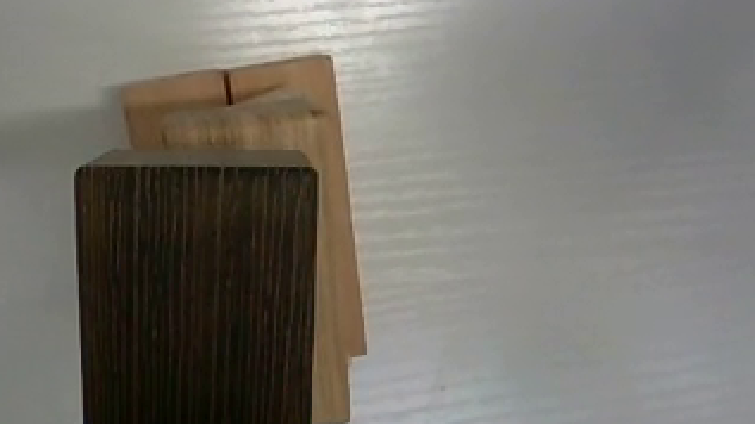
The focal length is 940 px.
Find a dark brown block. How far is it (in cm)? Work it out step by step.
Location: (196, 241)
Endpoints: (84, 377), (308, 377)
Size in pixels = 308 - 84 = 224 px
Physical size: about 2.9 cm
Depth = focal length * physical size / size in pixels = 940 * 2.9 / 224 = 12.2 cm
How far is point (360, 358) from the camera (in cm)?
25.2
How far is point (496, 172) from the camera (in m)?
0.24
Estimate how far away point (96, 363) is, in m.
0.12
